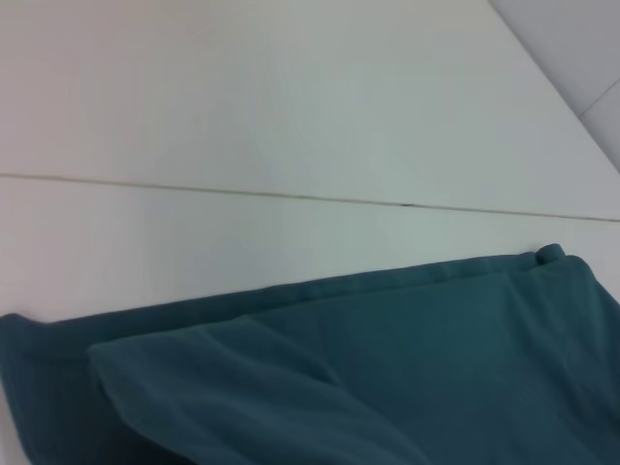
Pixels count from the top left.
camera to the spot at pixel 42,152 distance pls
340 millimeters.

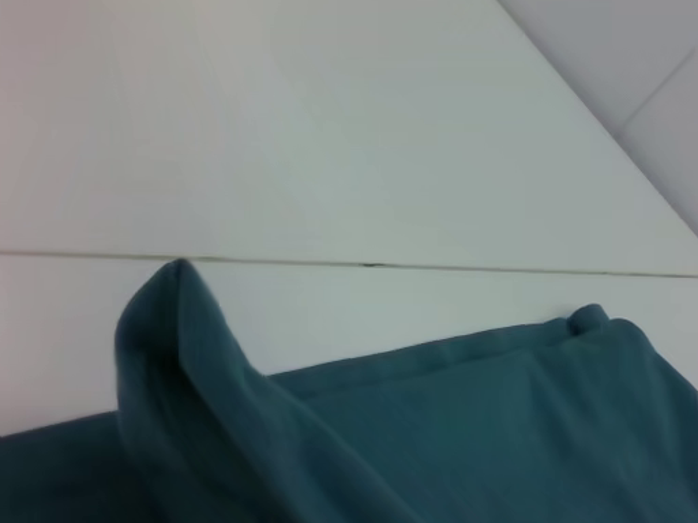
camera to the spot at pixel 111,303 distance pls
344 millimeters.

